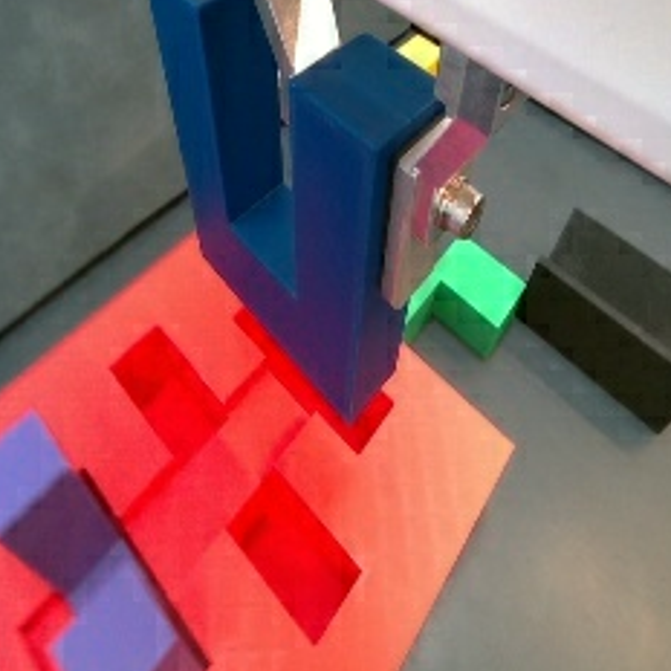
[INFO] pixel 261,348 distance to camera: 0.31 metres
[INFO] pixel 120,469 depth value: 0.24 metres
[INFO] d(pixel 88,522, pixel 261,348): 0.14 metres
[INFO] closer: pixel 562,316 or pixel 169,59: Pixel 169,59
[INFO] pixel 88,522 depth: 0.20 metres
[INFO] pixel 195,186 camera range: 0.19 metres
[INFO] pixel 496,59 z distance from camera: 0.07 metres
